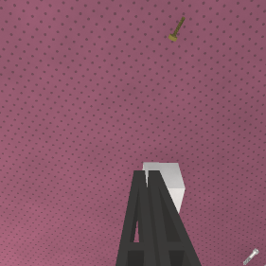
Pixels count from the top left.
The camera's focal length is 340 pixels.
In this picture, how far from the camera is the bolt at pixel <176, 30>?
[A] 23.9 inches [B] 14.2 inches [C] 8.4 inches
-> [B] 14.2 inches
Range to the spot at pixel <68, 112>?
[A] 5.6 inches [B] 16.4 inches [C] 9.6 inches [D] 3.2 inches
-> [B] 16.4 inches
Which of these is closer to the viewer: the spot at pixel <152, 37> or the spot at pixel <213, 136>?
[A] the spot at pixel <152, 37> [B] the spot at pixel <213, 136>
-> [A] the spot at pixel <152, 37>
